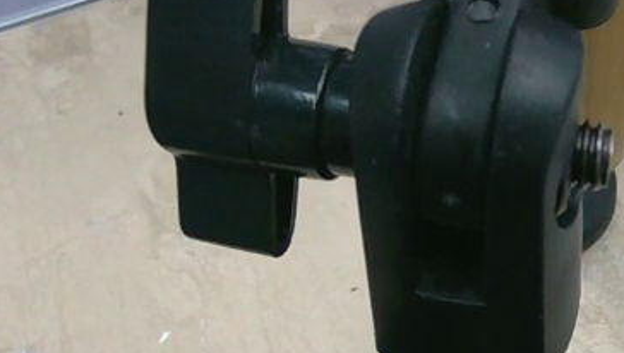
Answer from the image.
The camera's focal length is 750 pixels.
Question: Determine the additional camera distance of the point at (30, 331) over the point at (283, 158). (Unit: centimetres) Answer in JSON.
Answer: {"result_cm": 32.4}

Question: Camera-to-swivel joint located at (477, 189) range? (Unit: centimetres) Answer in JSON.
Answer: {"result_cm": 6.8}

Question: Estimate depth: the point at (264, 31). (Unit: centimetres) Answer in JSON.
Answer: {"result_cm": 9.3}

Question: What is the true 3D distance from the swivel joint located at (477, 189) to the point at (283, 158)? (Unit: centimetres) Answer in JSON.
Answer: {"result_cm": 3.0}

Question: What is the direct line distance between the point at (30, 331) and the point at (443, 143)? (Unit: centimetres) Answer in JSON.
Answer: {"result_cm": 38.9}

Question: Not the pixel distance, the real one: how far is the point at (501, 295) from the point at (400, 285)? (Unit: centimetres) Answer in JSON.
Answer: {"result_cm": 1.1}

Question: Quick one: depth of the point at (400, 285)? (Unit: centimetres) Answer in JSON.
Answer: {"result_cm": 7.8}

